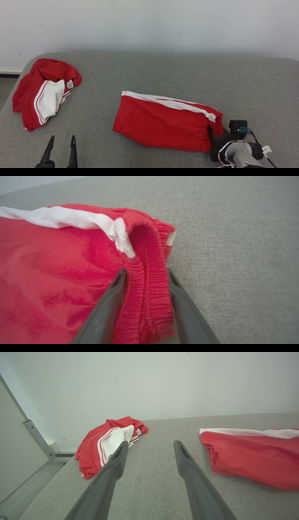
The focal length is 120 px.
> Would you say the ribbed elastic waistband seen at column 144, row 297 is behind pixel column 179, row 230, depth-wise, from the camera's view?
No
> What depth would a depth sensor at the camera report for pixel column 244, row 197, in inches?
Approx. 5.6 inches
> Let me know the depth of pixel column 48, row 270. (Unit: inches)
Approx. 4.7 inches
